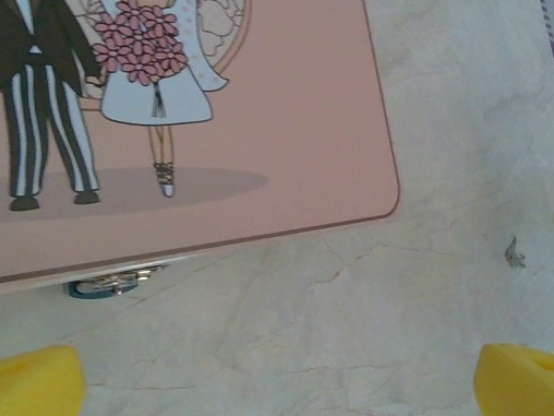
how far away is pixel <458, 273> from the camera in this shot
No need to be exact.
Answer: about 35 centimetres
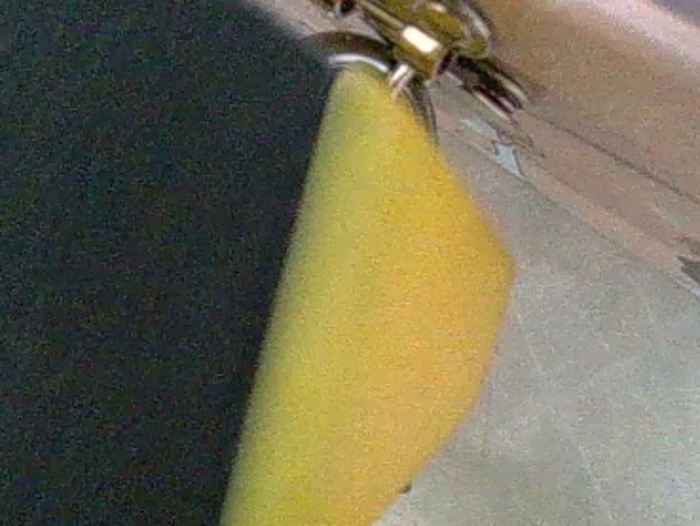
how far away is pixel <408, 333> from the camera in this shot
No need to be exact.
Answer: about 6 centimetres
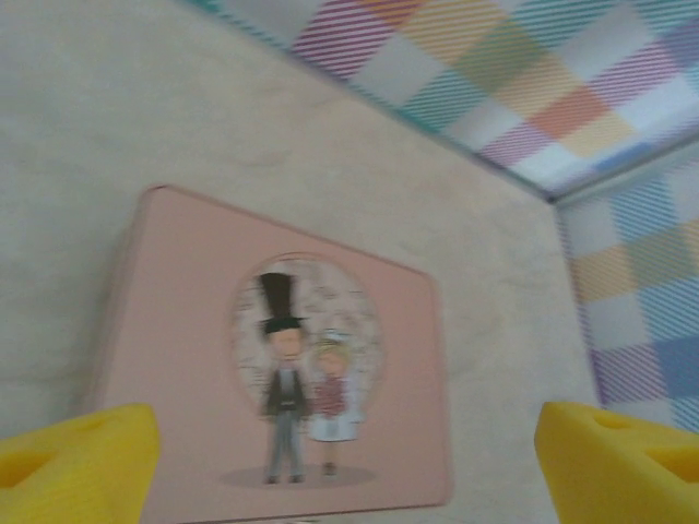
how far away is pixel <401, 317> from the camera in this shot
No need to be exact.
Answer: about 33 centimetres
